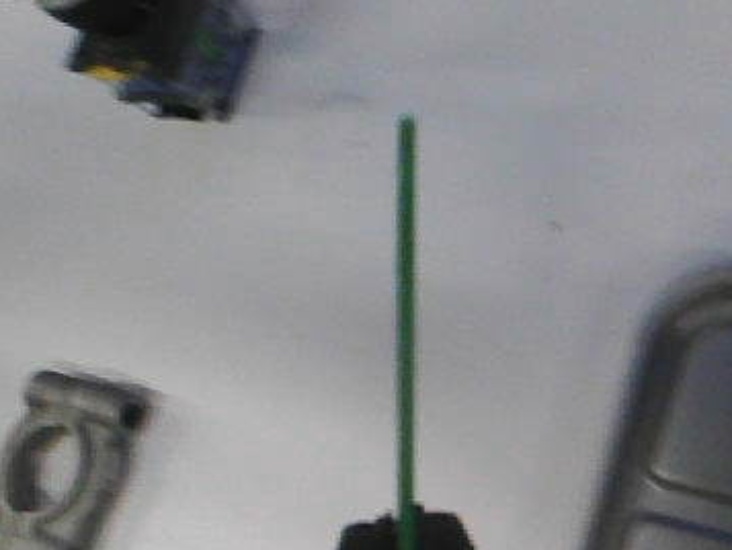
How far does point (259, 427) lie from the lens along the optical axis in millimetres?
260

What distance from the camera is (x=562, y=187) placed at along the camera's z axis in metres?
0.244

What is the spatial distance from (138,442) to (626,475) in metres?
0.135

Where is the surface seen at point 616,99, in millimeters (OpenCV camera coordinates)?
(60, -42, 246)

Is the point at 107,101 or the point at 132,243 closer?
the point at 132,243

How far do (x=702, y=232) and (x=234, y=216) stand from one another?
130mm

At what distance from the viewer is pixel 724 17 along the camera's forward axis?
0.240 meters

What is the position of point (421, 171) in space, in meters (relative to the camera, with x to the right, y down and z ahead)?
(0.014, -0.027, 0.265)

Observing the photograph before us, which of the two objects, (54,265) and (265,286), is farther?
(54,265)

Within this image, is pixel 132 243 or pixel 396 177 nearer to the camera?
pixel 396 177

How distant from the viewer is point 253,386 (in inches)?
10.48

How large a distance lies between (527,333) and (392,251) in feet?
0.146

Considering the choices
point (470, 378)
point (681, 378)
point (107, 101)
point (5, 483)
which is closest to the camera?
point (681, 378)

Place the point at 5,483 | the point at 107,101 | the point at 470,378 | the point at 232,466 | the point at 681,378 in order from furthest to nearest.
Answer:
the point at 107,101 → the point at 5,483 → the point at 232,466 → the point at 470,378 → the point at 681,378

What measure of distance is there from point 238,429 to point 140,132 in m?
0.108

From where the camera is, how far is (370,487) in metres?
0.240

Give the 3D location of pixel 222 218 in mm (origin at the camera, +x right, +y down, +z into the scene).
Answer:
(-41, -16, 291)

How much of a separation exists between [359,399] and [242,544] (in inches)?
1.85

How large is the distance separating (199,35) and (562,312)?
131mm

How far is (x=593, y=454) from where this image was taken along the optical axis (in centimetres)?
21.8

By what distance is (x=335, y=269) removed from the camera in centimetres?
26.7

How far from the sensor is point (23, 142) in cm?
34.4

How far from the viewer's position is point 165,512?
0.870 feet
